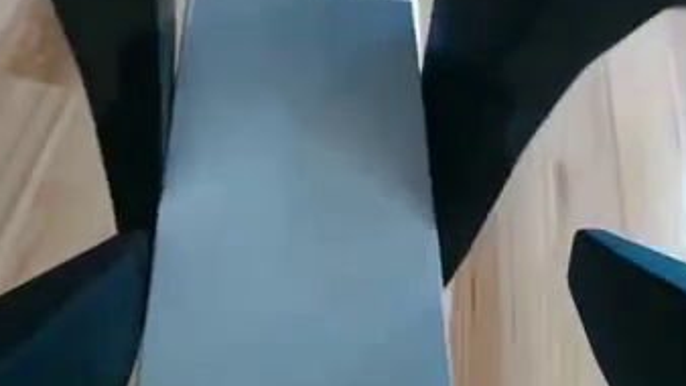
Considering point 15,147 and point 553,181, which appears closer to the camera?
point 15,147

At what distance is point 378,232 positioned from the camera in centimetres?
10.7

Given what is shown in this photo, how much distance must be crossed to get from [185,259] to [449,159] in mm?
45

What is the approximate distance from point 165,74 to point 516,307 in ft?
0.784

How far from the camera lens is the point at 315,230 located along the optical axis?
0.106 meters

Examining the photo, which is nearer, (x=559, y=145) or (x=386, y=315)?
(x=386, y=315)

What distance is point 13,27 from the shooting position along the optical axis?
0.308 meters

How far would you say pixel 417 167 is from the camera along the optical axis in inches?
4.46

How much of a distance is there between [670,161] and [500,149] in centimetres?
30.1

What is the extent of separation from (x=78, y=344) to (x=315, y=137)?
0.171ft

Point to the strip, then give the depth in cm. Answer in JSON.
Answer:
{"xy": [295, 157], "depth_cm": 11.1}

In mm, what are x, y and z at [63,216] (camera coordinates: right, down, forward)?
(-118, 10, 272)

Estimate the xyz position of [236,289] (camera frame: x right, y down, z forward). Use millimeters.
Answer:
(-16, 14, 100)

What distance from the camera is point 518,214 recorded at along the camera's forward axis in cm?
32.5

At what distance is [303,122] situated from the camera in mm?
114

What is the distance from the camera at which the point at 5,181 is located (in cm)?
27.3

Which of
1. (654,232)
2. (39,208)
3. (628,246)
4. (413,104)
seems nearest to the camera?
(628,246)

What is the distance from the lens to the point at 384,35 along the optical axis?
0.124 meters
